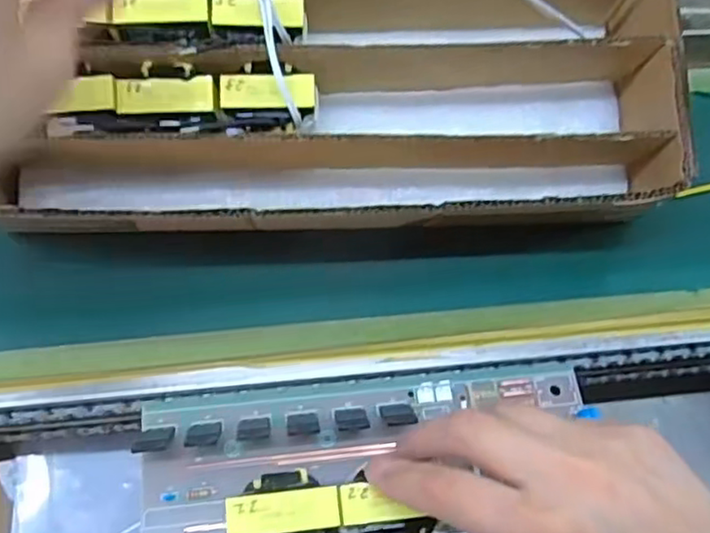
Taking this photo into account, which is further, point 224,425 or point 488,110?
point 488,110

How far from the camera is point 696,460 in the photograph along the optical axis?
0.434 metres

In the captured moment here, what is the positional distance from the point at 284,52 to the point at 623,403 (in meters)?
0.318

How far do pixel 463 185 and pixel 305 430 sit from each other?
0.514ft

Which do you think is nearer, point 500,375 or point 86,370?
point 86,370

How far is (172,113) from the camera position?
1.015ft

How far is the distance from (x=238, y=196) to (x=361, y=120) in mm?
81

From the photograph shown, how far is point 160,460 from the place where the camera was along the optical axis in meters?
0.308

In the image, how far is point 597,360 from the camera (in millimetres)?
351

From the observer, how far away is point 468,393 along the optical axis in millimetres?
332

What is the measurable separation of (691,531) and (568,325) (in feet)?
0.466

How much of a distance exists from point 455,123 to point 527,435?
20.1 centimetres

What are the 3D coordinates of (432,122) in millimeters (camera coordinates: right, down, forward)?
(44, -80, 370)

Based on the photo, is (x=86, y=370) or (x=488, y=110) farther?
(x=488, y=110)

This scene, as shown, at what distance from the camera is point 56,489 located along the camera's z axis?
37.7cm

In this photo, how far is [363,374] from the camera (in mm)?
339

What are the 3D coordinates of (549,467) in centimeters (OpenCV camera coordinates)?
(6.5, 6.8, 21.4)

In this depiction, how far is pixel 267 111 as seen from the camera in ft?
1.031

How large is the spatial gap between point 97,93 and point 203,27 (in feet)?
0.200

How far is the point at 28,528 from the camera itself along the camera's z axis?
370 millimetres

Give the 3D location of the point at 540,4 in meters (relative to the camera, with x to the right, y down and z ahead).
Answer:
(0.096, -0.135, 0.345)
